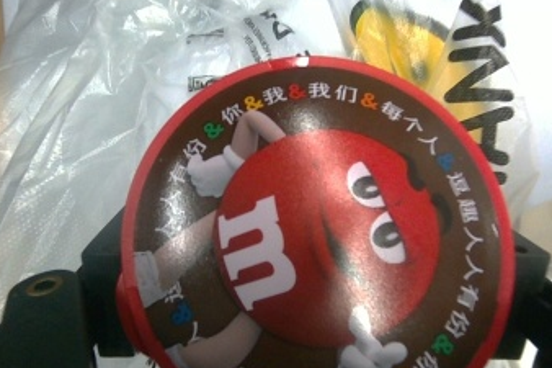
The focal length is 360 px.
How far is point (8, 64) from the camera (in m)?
0.17
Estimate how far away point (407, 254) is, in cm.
5.0
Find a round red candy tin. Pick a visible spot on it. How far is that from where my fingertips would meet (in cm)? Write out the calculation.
Where the fingertips would meet: at (290, 208), depth ≈ 11.2 cm
Round red candy tin: at (317, 249), depth ≈ 4.9 cm
Forward = object depth - fingertip depth = 4.9 - 11.2 = -6.3 cm
Right of the fingertips ≈ -0.1 cm
Down from the fingertips ≈ 0.2 cm
Straight-line distance = √(forward² + right² + down²) = √((-6.3)² + (-0.1)² + 0.2²) = 6.3 cm
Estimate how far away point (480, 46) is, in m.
0.15
